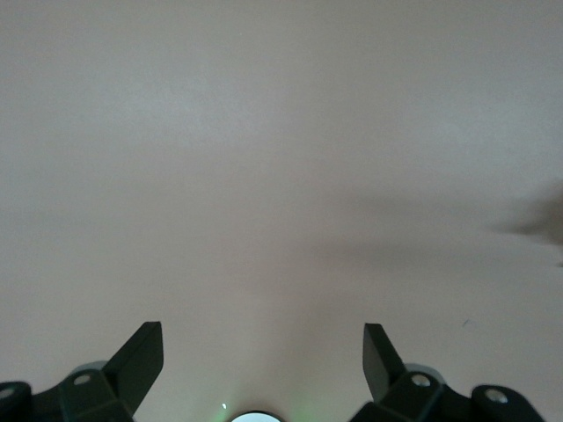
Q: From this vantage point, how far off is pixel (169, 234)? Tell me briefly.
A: 64.3 centimetres from the camera.
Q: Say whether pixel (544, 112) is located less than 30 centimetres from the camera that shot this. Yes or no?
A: no
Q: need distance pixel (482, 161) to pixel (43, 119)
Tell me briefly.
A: Around 78.8 centimetres, point to point.
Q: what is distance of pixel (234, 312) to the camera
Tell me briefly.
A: About 67.0 centimetres.
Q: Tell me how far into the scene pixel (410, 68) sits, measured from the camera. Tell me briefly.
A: Around 57.2 centimetres.
